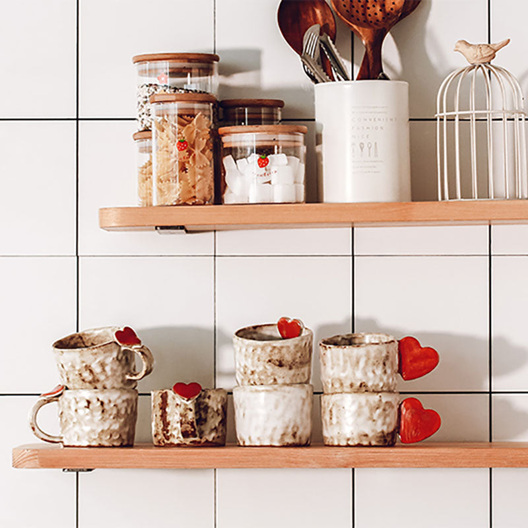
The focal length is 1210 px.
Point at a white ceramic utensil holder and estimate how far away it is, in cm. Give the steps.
Location: (363, 141)
Edge pixels: (360, 80), (366, 200)
Span in pixels = √((366 − 360)² + (200 − 80)²) = 120 px
True span ≈ 13.7 cm
Depth = focal length × true span ÷ span in pixels = 1210 × 13.7 ÷ 120 = 138.1 cm
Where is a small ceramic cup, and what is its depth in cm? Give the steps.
Location: (375, 420)
Edge pixels: (322, 417), (439, 421)
Span in pixels = √((439 − 322)² + (421 − 417)²) = 117 px
True span ≈ 13.3 cm
Depth = focal length × true span ÷ span in pixels = 1210 × 13.3 ÷ 117 = 137.5 cm
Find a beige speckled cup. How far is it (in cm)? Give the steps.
Location: (91, 418)
Edge pixels: (29, 420), (136, 415)
Span in pixels = √((136 − 29)² + (420 − 415)²) = 107 px
True span ≈ 12.2 cm
Depth = focal length × true span ÷ span in pixels = 1210 × 12.2 ÷ 107 = 138.0 cm
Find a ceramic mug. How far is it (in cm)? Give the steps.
Location: (371, 362)
Edge pixels: (321, 365), (437, 357)
Span in pixels = √((437 − 321)² + (365 − 357)²) = 116 px
True span ≈ 13.2 cm
Depth = focal length × true span ÷ span in pixels = 1210 × 13.2 ÷ 116 = 137.7 cm
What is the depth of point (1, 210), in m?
1.49
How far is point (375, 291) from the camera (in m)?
1.49
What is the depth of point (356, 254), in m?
1.49
